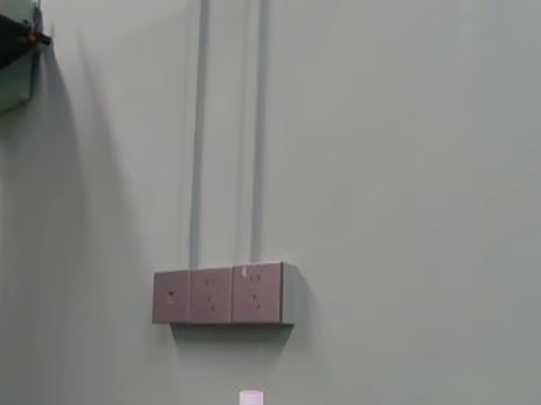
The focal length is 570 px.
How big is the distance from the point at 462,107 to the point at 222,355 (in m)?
0.483

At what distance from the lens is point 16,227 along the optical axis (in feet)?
4.343

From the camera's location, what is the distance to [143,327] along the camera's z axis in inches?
38.64

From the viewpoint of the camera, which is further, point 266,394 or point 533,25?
point 266,394

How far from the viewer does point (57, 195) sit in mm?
1236

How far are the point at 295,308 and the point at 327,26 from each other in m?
0.418

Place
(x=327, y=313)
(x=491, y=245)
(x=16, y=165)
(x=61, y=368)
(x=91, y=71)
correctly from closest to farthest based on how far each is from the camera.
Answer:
(x=491, y=245) → (x=327, y=313) → (x=61, y=368) → (x=91, y=71) → (x=16, y=165)

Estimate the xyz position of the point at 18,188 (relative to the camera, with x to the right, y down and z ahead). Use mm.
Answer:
(-619, -35, 1354)

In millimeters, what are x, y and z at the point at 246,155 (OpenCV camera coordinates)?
(-40, -73, 921)

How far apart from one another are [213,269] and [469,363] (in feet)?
1.264

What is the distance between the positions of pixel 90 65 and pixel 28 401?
0.748 metres

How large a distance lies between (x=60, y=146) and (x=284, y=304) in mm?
746

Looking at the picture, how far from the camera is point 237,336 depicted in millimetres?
852

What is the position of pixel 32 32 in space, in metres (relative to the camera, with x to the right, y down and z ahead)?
(-0.534, -0.381, 1.274)

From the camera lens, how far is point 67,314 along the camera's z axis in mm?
1126

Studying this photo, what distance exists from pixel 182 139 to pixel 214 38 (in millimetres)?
184

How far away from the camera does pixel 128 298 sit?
1022 mm

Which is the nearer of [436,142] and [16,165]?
[436,142]

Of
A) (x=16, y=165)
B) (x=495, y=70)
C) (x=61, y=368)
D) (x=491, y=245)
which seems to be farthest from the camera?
(x=16, y=165)

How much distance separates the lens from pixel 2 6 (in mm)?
1360

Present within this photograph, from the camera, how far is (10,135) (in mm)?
1427

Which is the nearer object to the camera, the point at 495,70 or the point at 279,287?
the point at 495,70

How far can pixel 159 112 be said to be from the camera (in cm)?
107.5
